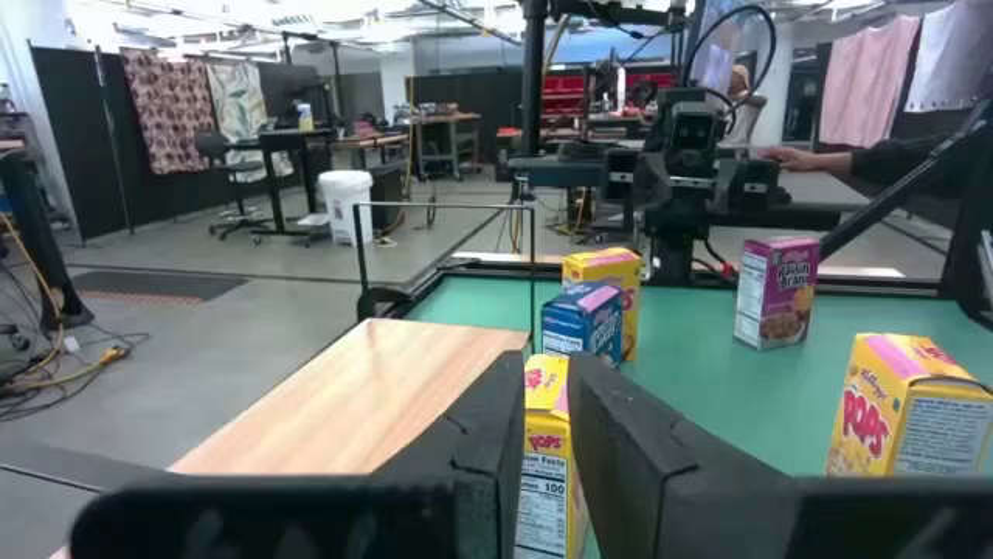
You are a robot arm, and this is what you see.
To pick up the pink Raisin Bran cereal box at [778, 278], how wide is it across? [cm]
8.2
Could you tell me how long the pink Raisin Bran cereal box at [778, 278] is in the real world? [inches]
4.9
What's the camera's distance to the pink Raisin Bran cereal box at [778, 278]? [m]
0.546
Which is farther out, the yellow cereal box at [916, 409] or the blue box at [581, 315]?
blue box
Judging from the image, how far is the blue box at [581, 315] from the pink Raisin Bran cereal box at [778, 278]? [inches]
11.5
